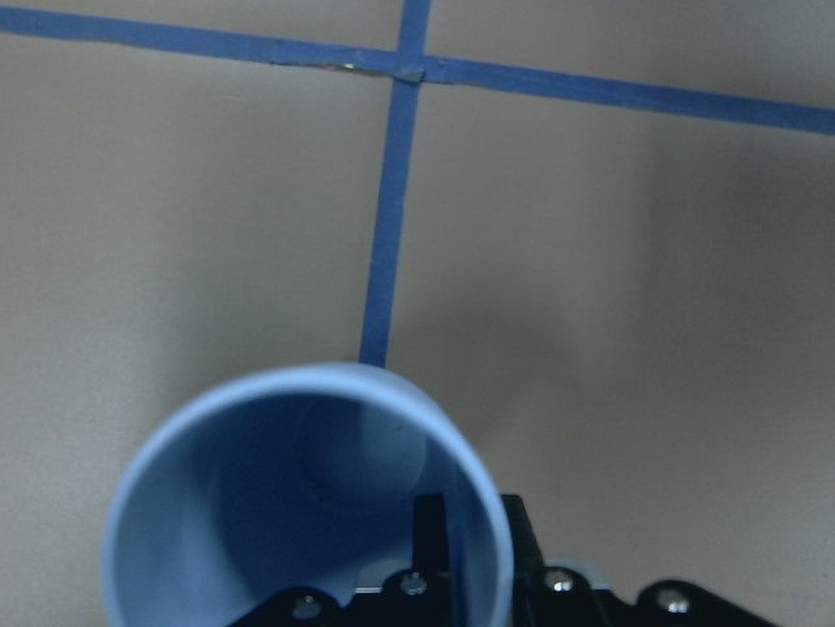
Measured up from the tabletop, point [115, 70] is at 0.0 cm.
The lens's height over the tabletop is 22.4 cm.
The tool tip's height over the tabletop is 6.5 cm.
